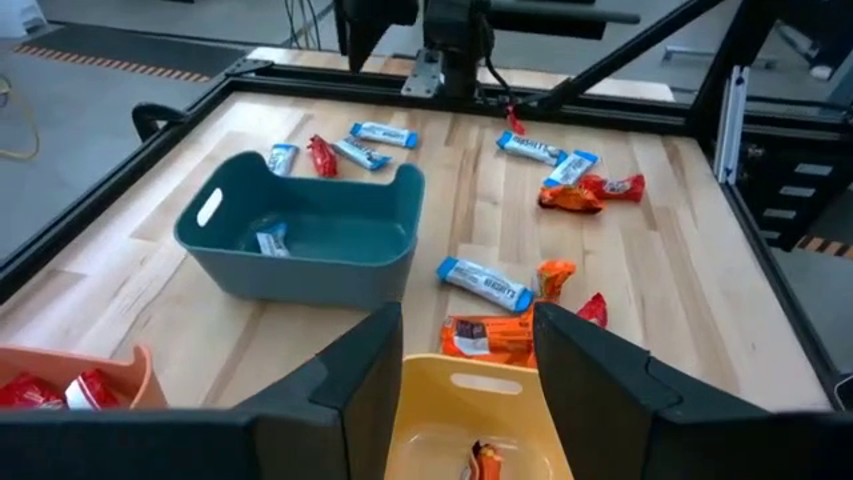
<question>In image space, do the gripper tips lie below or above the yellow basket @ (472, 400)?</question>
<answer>above</answer>
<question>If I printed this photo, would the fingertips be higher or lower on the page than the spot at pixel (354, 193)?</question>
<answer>lower</answer>
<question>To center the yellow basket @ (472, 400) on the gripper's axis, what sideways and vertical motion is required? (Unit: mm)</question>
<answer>18 millimetres right, 147 millimetres down</answer>
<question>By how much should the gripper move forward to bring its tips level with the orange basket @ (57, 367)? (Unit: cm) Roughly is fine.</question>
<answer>16 centimetres</answer>
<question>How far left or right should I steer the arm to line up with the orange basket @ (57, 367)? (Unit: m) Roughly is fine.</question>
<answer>0.28 metres left</answer>
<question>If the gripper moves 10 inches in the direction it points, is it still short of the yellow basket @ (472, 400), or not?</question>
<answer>no</answer>
